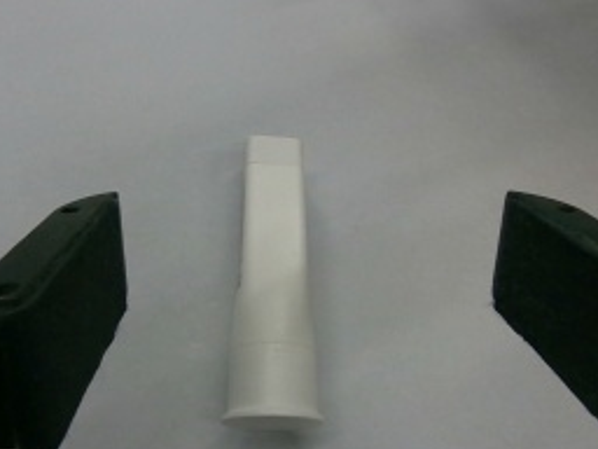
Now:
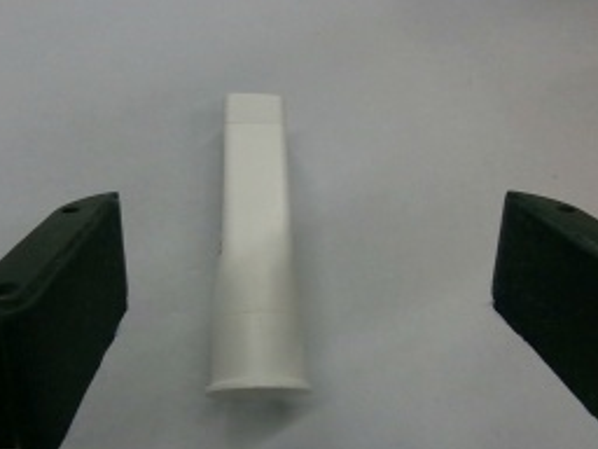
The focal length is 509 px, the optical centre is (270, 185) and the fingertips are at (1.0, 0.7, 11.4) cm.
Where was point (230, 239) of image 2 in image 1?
[248, 273]
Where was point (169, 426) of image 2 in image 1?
out of view
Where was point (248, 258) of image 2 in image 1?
[266, 291]
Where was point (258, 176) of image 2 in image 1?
[277, 214]
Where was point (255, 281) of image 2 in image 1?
[273, 314]
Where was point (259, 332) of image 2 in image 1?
[275, 362]
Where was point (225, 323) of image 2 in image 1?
[242, 354]
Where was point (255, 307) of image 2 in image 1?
[272, 338]
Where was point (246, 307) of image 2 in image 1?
[263, 338]
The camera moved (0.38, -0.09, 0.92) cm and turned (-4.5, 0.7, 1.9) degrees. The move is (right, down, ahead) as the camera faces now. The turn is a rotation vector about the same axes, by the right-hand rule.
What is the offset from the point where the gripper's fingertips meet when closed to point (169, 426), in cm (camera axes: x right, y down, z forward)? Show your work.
Match in image 1: out of view, so can't triangulate
Estimated depth ≈ 13.5 cm
Right of the camera = (x - centre x) * depth / focal length = (169 - 270) * 13.5 / 509 = -2.7 cm
Down from the camera = (y - centre y) * depth / focal length = (426 - 185) * 13.5 / 509 = 6.4 cm
Offset = (right, down, depth) - fingertips = (-2.7, 6.4, 13.5) - (1.0, 0.7, 11.4) = (-3.7, 5.7, 2.1) cm
Is that point where the fingertips would close? no
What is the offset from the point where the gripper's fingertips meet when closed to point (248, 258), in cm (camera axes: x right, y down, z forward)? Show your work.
Match in image 1: (266, 291)
Lens distortion: small
Corrected for the turn = (266, 291) rotated by (4.5, -0.7, -1.9) degrees = (263, 250)
Parallax in x = 263 - 248 = 15 px
Pixels from centre = 263 - 270 = -7 px
Depth = (focal length * move right - pixels from centre * move ahead) / parallax = (509 * 0.38 - (-7) * 0.92) / 15 = (193.42 - (-6.44)) / 15 = 199.86 / 15 = 13.3 cm
Right of the camera = (x - centre x) * depth / focal length = (248 - 270) * 13.3 / 509 = -0.6 cm
Down from the camera = (y - centre y) * depth / focal length = (258 - 185) * 13.3 / 509 = 1.9 cm
Offset = (right, down, depth) - fingertips = (-0.6, 1.9, 13.3) - (1.0, 0.7, 11.4) = (-1.6, 1.2, 1.9) cm
Is that point where the fingertips would close? no
